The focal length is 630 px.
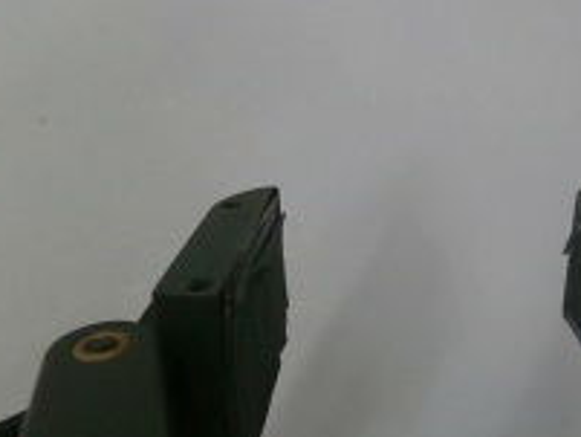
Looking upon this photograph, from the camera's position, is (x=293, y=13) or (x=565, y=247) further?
(x=293, y=13)

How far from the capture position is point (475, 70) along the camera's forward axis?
0.170 metres

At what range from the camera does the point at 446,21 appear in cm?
17.6

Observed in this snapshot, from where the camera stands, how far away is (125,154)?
166mm

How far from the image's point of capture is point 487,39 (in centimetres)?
17.3

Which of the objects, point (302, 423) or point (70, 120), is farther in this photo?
point (70, 120)

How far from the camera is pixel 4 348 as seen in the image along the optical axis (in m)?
0.152

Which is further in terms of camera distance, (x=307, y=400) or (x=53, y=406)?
(x=307, y=400)

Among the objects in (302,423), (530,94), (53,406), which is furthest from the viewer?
(530,94)

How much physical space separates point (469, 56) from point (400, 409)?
9.8cm

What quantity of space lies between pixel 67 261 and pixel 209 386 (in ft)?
0.299

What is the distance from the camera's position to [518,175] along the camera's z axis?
159 millimetres

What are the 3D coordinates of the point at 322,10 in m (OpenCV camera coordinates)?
(0.010, -0.058, 0.178)

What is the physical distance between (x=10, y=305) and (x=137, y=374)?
97mm

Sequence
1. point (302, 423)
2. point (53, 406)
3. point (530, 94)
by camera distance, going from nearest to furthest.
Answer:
point (53, 406), point (302, 423), point (530, 94)

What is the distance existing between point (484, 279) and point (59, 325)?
0.101 meters

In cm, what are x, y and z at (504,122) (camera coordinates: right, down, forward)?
(5.8, -2.6, 16.5)

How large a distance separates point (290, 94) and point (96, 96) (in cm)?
4.9

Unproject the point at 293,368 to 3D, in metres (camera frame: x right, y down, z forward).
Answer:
(0.001, 0.035, 0.146)

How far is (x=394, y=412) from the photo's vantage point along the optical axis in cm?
14.2

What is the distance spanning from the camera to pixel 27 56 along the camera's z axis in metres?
0.177

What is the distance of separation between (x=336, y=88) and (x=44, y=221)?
0.080m

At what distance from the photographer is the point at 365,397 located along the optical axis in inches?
5.63
